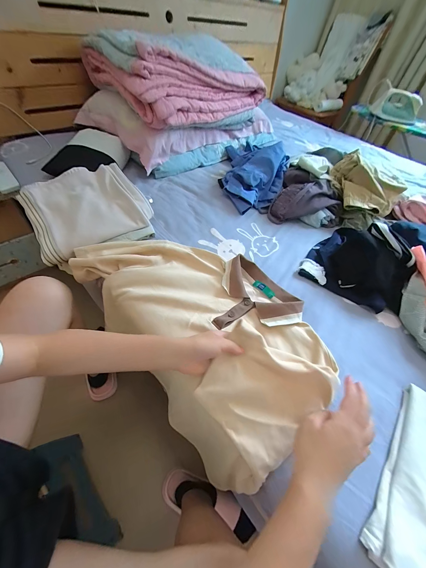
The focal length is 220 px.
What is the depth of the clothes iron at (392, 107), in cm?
111.5
